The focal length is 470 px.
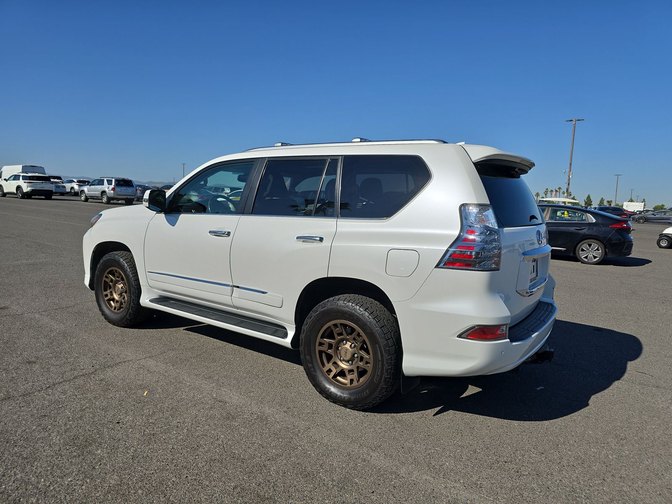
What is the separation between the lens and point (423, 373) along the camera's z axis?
306 cm

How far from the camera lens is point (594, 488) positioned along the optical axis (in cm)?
257

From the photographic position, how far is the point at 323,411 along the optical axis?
335cm

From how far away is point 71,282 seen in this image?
23.7 ft

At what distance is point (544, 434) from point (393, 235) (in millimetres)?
1673

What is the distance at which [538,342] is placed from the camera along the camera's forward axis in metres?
3.32

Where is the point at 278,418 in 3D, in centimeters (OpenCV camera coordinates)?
(-39, 114, 322)

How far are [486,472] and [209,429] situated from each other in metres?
1.71

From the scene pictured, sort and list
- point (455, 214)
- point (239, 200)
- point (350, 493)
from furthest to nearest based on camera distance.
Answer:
point (239, 200) → point (455, 214) → point (350, 493)

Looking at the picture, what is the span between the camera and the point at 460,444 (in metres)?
2.97

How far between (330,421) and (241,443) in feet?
2.08

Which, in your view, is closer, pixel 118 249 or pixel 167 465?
pixel 167 465

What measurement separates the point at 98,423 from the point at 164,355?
1.27m

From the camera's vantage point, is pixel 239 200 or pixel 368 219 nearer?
pixel 368 219

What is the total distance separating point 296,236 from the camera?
360 cm

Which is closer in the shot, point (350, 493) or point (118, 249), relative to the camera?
point (350, 493)

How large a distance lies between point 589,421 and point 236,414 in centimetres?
249

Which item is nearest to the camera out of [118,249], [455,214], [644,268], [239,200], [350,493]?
[350,493]

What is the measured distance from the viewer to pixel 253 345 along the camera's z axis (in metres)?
4.69

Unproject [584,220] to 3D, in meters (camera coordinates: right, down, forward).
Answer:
(6.34, -0.80, 12.01)

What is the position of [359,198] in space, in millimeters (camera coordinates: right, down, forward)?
(174, -393, 3453)

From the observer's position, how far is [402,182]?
3.29 metres

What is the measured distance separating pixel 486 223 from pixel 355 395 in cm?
148
